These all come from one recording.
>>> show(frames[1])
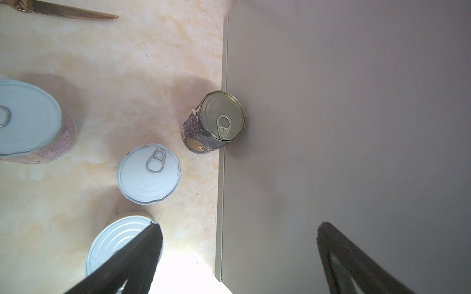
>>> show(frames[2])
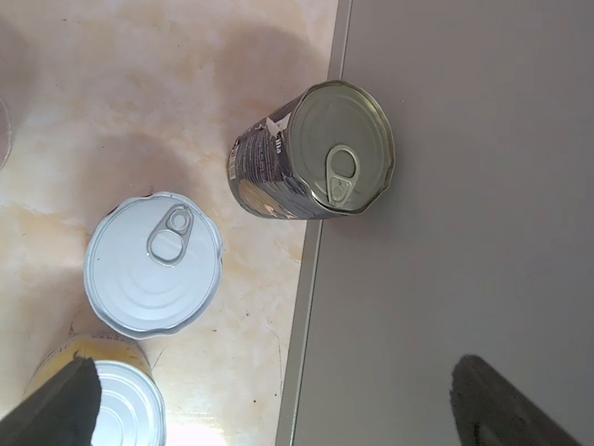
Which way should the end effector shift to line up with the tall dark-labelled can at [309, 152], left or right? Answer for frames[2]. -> Right
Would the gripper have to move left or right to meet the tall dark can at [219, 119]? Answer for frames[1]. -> Left
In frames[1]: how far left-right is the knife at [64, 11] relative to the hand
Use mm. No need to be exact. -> Left 263 mm
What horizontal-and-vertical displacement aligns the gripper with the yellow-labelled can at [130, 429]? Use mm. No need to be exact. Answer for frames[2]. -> Left 71 mm / down 110 mm
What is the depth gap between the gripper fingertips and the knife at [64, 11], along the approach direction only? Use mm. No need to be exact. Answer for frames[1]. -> 249 mm
